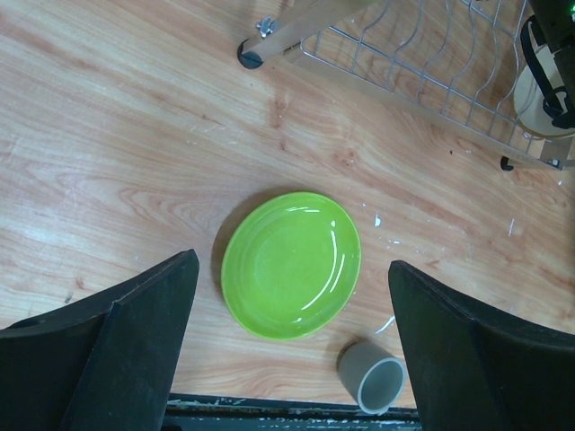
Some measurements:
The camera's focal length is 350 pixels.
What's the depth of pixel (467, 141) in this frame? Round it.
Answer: About 44 centimetres.
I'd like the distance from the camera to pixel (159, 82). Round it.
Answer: About 27 centimetres.
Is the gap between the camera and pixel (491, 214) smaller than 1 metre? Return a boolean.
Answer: True
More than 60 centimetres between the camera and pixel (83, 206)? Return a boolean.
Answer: False
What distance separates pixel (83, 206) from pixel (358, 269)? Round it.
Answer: About 26 centimetres.
